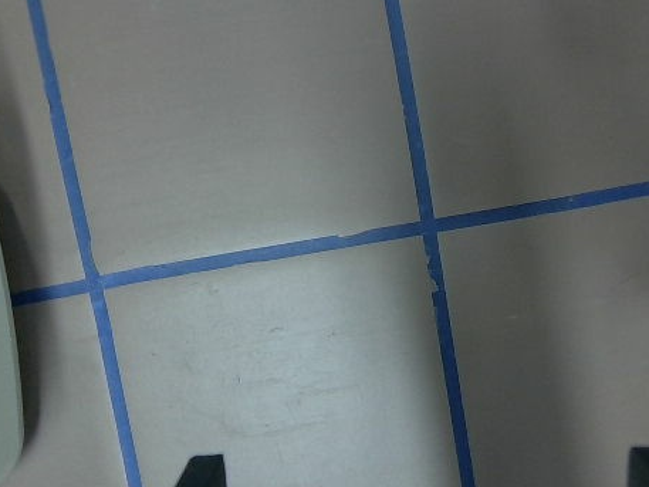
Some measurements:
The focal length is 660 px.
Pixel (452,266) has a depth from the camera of 0.457 metres.
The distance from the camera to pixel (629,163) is 0.441 metres.
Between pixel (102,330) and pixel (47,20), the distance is 0.216 metres.
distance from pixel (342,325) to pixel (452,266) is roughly 0.088 metres
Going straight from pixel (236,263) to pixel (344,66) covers 0.156 metres.
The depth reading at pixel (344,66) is 0.447 metres.
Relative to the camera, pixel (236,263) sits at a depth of 0.468 metres.
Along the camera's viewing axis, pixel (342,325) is 0.467 metres out.
